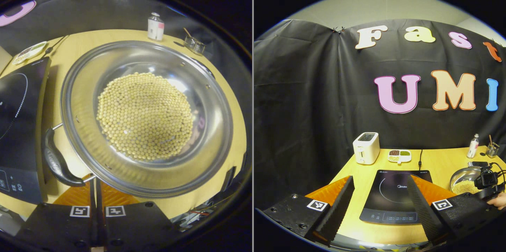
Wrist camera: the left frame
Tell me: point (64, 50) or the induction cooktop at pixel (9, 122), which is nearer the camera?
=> induction cooktop at pixel (9, 122)
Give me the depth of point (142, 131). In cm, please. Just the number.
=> 19.0
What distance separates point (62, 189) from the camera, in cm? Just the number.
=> 14.9
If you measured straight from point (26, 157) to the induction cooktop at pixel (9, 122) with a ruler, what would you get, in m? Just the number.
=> 0.087
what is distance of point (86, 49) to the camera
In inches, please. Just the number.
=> 10.2
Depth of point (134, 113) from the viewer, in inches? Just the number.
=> 7.8
